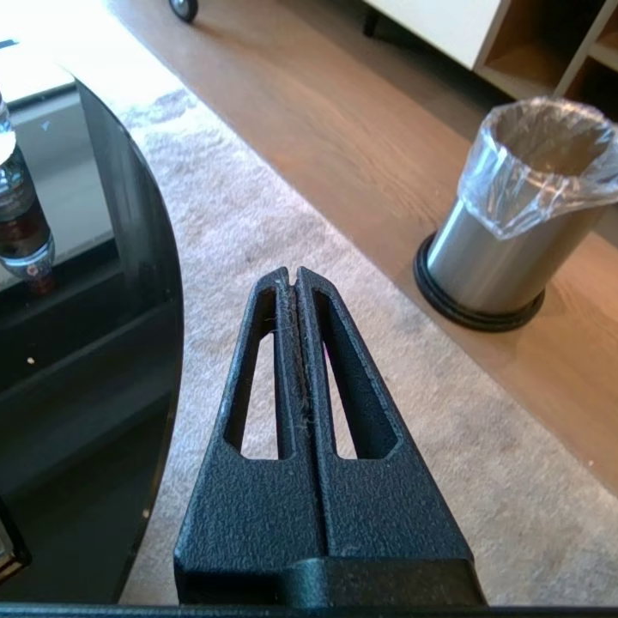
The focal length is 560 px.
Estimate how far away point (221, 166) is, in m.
1.152
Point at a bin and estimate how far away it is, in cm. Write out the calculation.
Location: (547, 134)
Edges: (476, 137), (586, 233)
Span in the image = sqrt((586 - 476)^2 + (233 - 137)^2) = 146 px
Physical span ≈ 20.2 cm
Depth = focal length * physical span / span in the image = 560 * 20.2 / 146 = 77.5 cm
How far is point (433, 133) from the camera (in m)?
1.261
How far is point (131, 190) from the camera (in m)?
0.485
